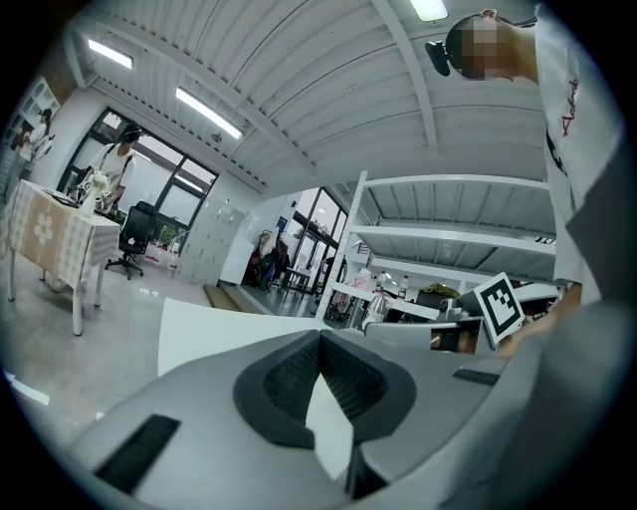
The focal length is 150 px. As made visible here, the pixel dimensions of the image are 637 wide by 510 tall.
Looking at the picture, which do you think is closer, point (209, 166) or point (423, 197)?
point (423, 197)

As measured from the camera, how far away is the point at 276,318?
70.6 centimetres

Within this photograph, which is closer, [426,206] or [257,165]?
[426,206]

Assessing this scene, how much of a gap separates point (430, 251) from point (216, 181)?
165.28 inches

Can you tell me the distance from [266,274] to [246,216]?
5.020 feet

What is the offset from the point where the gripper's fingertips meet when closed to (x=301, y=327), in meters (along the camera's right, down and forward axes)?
(-0.092, 0.319, 0.598)

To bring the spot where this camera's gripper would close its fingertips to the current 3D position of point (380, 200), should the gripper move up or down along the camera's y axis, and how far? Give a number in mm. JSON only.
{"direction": "up", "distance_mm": 545}

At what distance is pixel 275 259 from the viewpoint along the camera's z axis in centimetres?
389.2

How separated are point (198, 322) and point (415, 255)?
1420mm

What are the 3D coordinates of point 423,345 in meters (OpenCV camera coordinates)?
(0.113, 0.099, 0.127)

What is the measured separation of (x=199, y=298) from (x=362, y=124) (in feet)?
11.768

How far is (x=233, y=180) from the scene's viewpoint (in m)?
3.296

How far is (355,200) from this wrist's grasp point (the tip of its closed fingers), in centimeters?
116.0

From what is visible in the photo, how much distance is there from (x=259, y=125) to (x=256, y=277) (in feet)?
10.711

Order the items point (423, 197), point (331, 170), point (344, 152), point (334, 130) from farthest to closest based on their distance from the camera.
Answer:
point (331, 170), point (344, 152), point (334, 130), point (423, 197)

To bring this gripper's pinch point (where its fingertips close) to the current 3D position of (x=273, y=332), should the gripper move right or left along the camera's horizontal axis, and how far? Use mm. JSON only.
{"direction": "left", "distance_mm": 181}

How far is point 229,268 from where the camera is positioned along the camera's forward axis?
3.088 metres

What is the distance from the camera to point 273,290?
13.344 ft

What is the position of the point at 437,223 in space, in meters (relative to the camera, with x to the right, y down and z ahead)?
(1.168, -0.290, 1.229)

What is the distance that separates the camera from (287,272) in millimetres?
4570

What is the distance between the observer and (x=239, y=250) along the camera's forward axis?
10.565ft

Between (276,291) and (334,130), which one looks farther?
(276,291)

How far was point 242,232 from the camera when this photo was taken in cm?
350.7

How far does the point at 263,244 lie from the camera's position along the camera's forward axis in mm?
3829

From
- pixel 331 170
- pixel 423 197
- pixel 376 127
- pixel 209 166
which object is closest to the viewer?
pixel 423 197

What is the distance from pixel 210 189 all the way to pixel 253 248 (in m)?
1.786

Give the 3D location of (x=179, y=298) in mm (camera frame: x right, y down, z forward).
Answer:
(-2101, 688, 1763)
